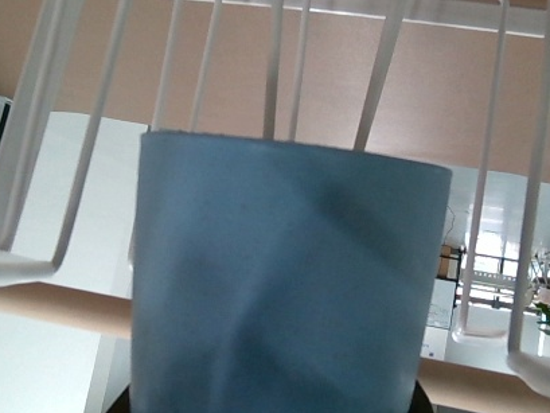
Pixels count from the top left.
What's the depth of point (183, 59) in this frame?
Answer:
approximately 39.9 centimeters
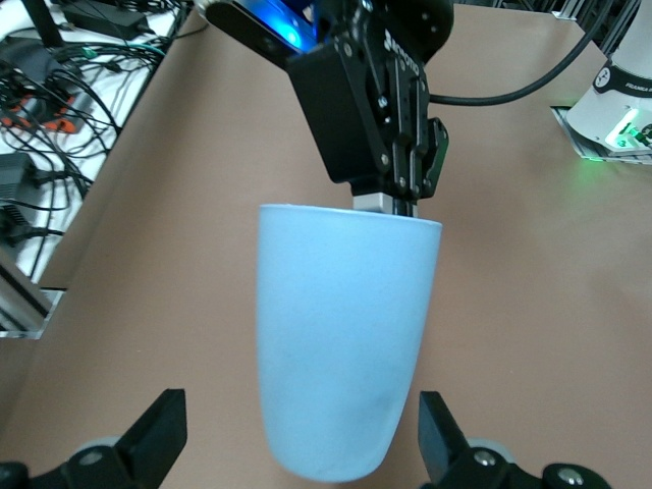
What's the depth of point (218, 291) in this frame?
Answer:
approximately 55.1 centimeters
